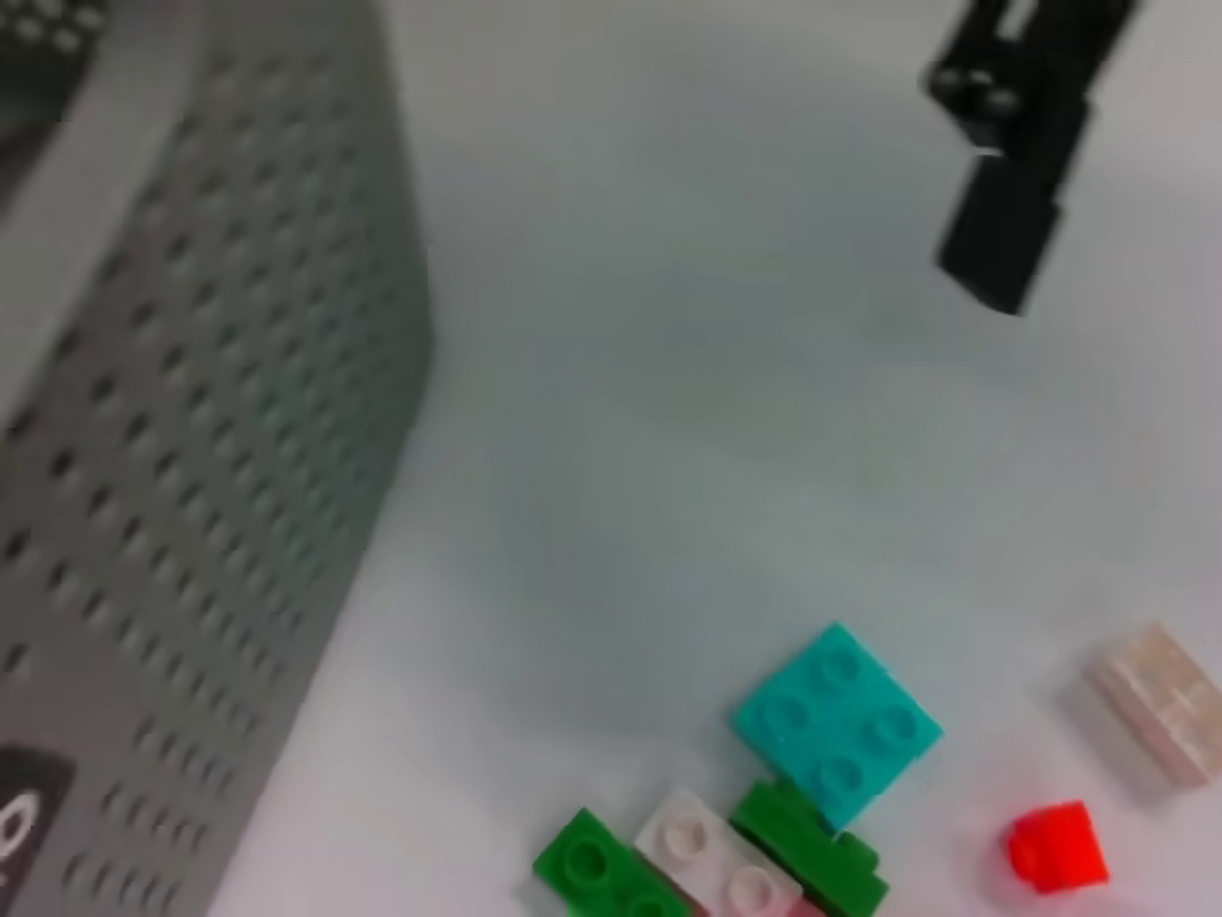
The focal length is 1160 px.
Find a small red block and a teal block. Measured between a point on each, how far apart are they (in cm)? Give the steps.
Small red block: at (1054, 851), depth ~ 22.5 cm
Teal block: at (829, 721), depth ~ 23.8 cm
Offset in the image plane ~ 4.6 cm
Depth offset = 23.8 - 22.5 = 1.3 cm
Total distance = sqrt(offset in the image plane**2 + depth offset**2) = sqrt(4.6**2 + 1.3**2) = 4.8 cm
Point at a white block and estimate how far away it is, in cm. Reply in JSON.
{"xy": [715, 868], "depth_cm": 22.6}
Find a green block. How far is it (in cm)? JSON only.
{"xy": [587, 868], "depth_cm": 22.6}
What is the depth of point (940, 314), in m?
0.29
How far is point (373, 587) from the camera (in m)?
0.26
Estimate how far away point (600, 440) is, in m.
0.27
